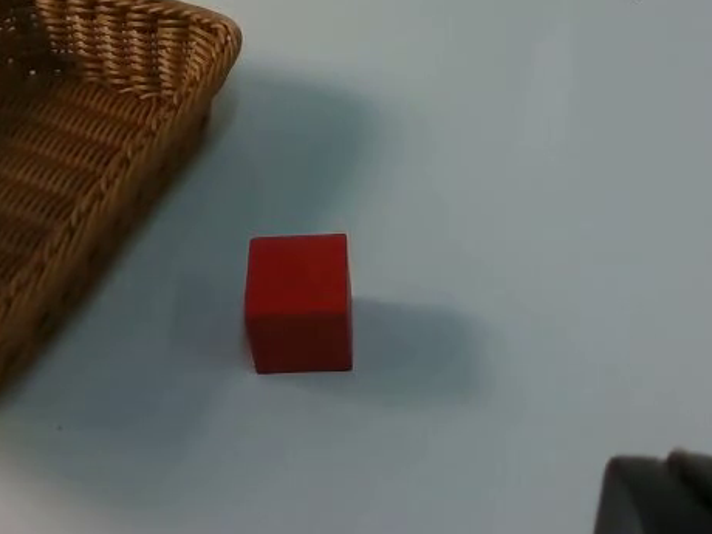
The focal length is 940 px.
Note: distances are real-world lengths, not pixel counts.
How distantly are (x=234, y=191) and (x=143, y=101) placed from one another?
0.342 ft

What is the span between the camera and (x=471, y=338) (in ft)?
1.59

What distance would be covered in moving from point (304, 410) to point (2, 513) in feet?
0.49

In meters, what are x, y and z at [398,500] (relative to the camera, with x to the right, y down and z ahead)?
(0.019, 0.105, 0.427)

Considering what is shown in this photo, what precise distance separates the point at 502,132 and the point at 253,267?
0.687 feet

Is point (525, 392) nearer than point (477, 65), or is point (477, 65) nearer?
point (525, 392)

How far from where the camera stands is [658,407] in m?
0.45

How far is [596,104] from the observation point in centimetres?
59.8

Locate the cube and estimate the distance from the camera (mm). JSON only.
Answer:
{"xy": [297, 302], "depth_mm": 437}

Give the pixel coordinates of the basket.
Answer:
[124, 132]

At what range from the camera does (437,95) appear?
61.5 centimetres

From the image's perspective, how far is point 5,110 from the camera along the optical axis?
0.62m

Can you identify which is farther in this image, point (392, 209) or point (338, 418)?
point (392, 209)

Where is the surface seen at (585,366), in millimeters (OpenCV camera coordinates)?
(112, 49, 470)

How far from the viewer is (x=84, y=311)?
51.0cm

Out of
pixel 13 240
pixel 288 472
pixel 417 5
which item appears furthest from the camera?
pixel 417 5

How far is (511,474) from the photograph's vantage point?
0.43 meters

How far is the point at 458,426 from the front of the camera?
452 mm

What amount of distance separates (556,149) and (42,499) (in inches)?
13.72
